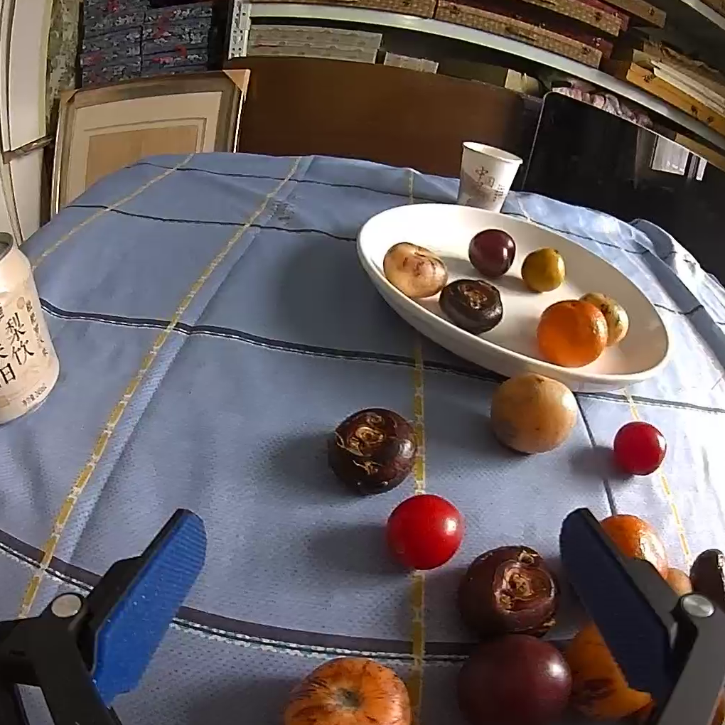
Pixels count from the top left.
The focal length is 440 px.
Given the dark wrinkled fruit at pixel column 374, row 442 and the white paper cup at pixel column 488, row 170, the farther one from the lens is the white paper cup.
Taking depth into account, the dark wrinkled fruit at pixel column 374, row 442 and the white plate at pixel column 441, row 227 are 27.1 centimeters apart.
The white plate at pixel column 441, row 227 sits 38.7 centimeters from the camera.
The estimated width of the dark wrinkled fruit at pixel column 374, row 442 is 3.9 centimeters.
